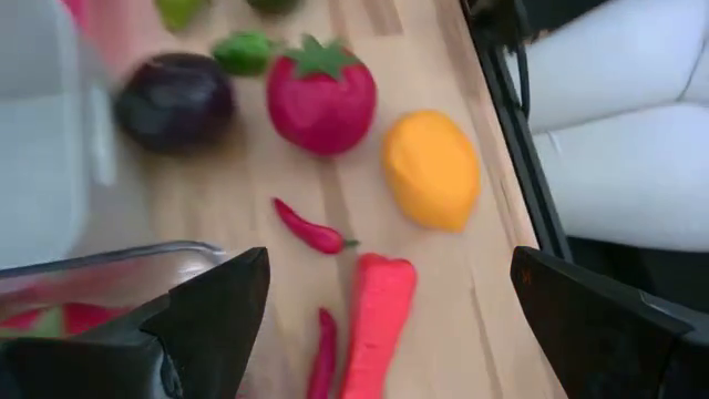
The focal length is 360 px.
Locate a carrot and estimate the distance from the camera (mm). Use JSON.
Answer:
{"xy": [377, 316], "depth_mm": 199}

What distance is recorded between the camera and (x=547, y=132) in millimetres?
498

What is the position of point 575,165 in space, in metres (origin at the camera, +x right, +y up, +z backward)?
(0.286, 0.050, -0.469)

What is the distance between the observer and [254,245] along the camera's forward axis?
23.0 cm

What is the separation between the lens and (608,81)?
478mm

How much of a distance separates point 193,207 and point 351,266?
0.359 feet

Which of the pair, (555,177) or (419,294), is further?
(555,177)

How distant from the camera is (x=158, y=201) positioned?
229 millimetres

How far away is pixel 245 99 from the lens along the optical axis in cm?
25.2

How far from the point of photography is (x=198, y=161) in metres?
0.238

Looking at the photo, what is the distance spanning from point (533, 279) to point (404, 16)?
25.2 centimetres

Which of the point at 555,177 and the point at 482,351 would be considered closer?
the point at 482,351

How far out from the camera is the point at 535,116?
50.4cm

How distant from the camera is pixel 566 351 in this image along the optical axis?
3.29 inches

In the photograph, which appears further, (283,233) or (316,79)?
(283,233)

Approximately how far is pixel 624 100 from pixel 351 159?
0.440 metres

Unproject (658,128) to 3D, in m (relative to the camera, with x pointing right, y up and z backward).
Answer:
(0.395, 0.099, -0.467)
